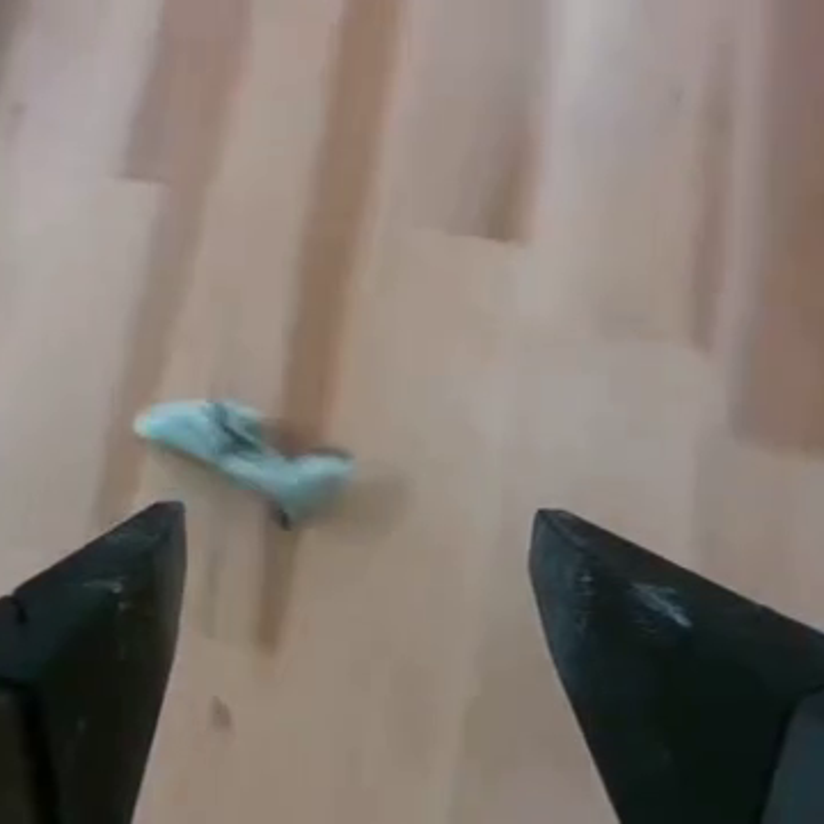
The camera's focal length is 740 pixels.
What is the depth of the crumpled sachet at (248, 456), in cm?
19.3
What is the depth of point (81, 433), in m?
0.198
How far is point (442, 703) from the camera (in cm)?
16.9
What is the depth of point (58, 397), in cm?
20.2
